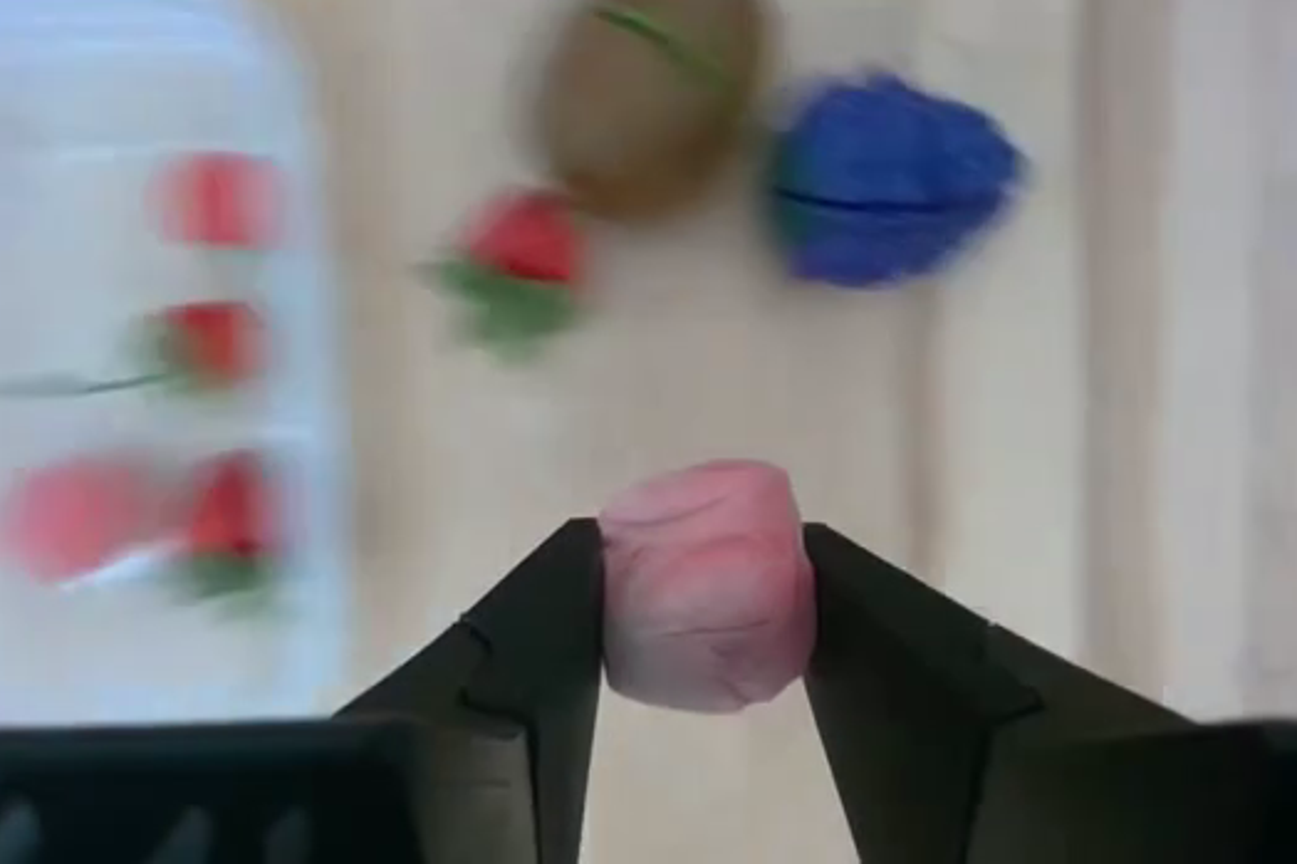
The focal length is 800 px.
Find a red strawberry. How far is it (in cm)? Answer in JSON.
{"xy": [525, 241], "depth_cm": 18.6}
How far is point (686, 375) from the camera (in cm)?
21.6
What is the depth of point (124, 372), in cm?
22.1
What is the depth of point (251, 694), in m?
0.228
